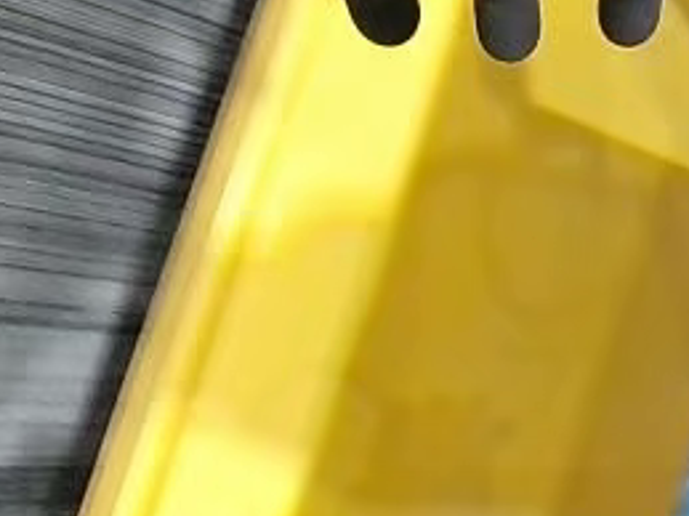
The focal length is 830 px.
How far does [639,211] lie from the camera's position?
1.757ft

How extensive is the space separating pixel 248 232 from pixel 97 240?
205 mm

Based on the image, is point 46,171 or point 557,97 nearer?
point 557,97

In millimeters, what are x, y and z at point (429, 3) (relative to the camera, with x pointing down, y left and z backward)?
(-134, -44, -435)

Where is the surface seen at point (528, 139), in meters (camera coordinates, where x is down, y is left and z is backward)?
(-0.070, -0.106, -0.480)

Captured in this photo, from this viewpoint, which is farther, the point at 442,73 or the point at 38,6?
the point at 38,6

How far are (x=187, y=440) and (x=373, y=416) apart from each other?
0.098 m

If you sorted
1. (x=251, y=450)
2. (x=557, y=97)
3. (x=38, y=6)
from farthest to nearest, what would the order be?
(x=38, y=6) > (x=557, y=97) > (x=251, y=450)

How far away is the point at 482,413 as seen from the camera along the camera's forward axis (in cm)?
50.3

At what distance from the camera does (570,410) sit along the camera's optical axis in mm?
540

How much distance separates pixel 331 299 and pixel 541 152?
0.509 feet

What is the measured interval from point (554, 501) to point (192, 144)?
0.340m

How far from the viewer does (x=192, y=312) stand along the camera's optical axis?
40.4cm

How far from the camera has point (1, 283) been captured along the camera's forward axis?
56.7cm

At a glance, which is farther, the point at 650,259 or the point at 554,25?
the point at 650,259

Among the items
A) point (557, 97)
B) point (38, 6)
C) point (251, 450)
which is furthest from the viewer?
point (38, 6)

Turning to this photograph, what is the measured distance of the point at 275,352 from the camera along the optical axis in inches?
16.87

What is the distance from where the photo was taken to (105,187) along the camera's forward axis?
1.902 feet

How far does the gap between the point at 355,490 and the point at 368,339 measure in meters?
0.084

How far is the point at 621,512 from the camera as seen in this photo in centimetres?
58.8

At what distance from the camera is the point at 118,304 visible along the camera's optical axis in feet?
1.959

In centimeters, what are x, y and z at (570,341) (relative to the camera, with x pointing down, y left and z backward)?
(5.6, -14.5, -52.7)

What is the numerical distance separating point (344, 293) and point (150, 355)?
0.302 feet
